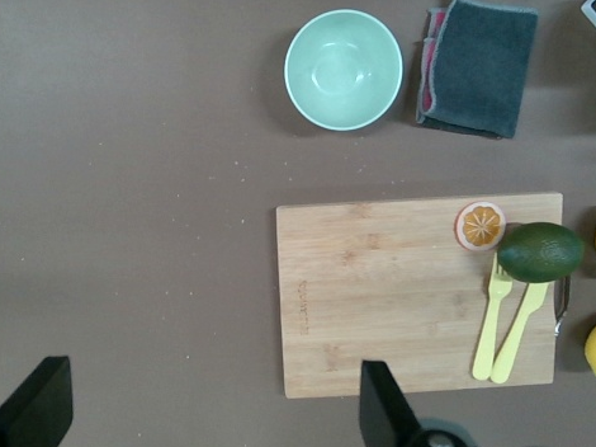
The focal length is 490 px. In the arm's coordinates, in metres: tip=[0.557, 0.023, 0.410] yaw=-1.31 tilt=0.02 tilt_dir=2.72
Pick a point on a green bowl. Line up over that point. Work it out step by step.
Green bowl: pixel (344, 57)
Where the gripper would land: (245, 196)
Offset right in the picture: about 0.109 m
Offset up in the picture: about 0.153 m
Picture right, in the arm's axes = (cos(yaw), sin(yaw)) = (cos(-1.31), sin(-1.31)) = (0.258, -0.966)
Picture up, in the arm's axes = (-sin(yaw), cos(yaw)) = (0.966, 0.258)
Move = offset right * picture right + offset up * picture up = 0.109 * (0.258, -0.966) + 0.153 * (0.966, 0.258) = (0.176, -0.066) m
Target = tip + move = (0.557, 0.023) + (0.176, -0.066) = (0.733, -0.043) m
Length of the move = sqrt(0.176^2 + (-0.066)^2) = 0.188 m
Lined up before the move (within 0.02 m)? 0.188 >= 0.02, so no
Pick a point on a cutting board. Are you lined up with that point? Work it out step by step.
Cutting board: pixel (381, 285)
Where the gripper would land: (245, 196)
Offset right in the picture: about 0.156 m
Offset up in the picture: about -0.105 m
Picture right, in the arm's axes = (cos(yaw), sin(yaw)) = (cos(-1.31), sin(-1.31)) = (0.258, -0.966)
Picture up, in the arm's axes = (-sin(yaw), cos(yaw)) = (0.966, 0.258)
Move = offset right * picture right + offset up * picture up = 0.156 * (0.258, -0.966) + (-0.105) * (0.966, 0.258) = (-0.061, -0.178) m
Target = tip + move = (0.557, 0.023) + (-0.061, -0.178) = (0.496, -0.155) m
Length of the move = sqrt((-0.061)^2 + (-0.178)^2) = 0.188 m
Lined up (within 0.02 m)? 0.188 >= 0.02, so no
